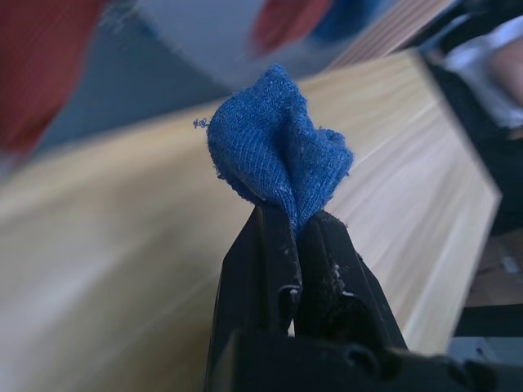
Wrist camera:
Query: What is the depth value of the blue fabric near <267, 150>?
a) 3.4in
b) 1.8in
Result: a) 3.4in
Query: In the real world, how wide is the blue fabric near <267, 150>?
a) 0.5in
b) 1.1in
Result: b) 1.1in
